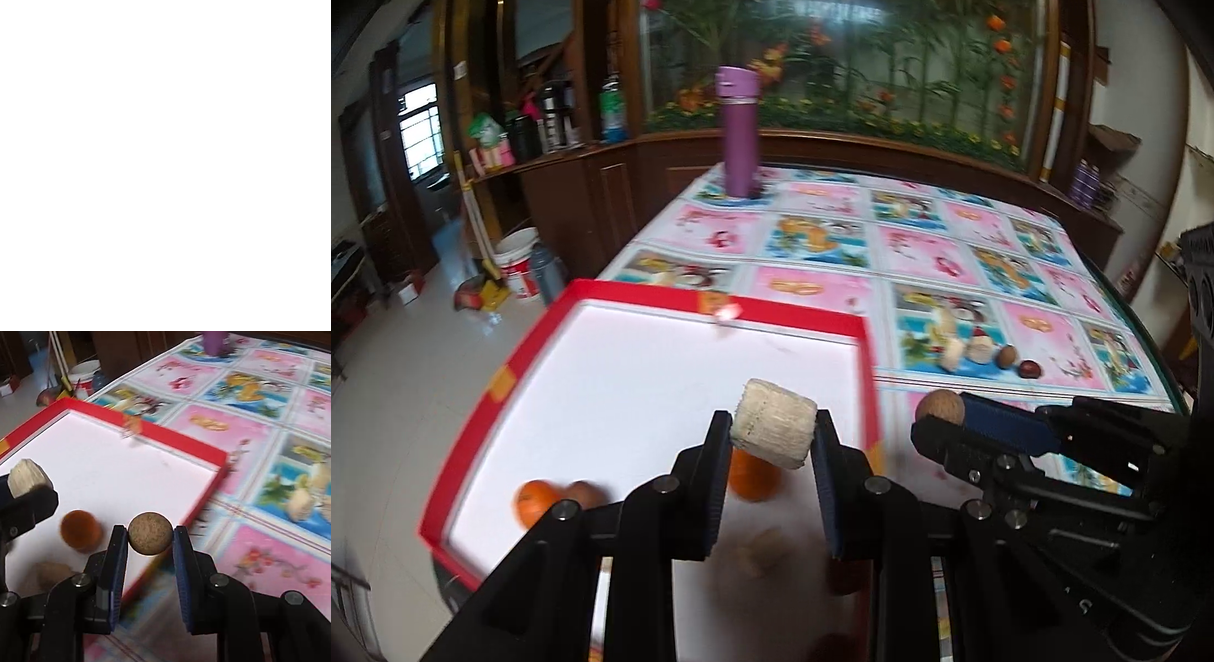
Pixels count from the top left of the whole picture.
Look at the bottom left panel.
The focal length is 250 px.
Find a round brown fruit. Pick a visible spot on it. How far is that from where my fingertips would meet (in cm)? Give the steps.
Where the fingertips would meet: at (151, 537), depth ≈ 12.9 cm
Round brown fruit: at (150, 534), depth ≈ 11.2 cm
Forward = object depth − fingertip depth = 11.2 − 12.9 = -1.7 cm
Right of the fingertips ≈ 0.0 cm
Down from the fingertips ≈ -0.6 cm
Total distance = √(forward² + right² + down²) = √((-1.7)² + 0.0² + (-0.6)²) = 1.8 cm
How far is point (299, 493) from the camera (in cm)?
18.0
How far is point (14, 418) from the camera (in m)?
2.168
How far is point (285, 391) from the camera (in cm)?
34.7
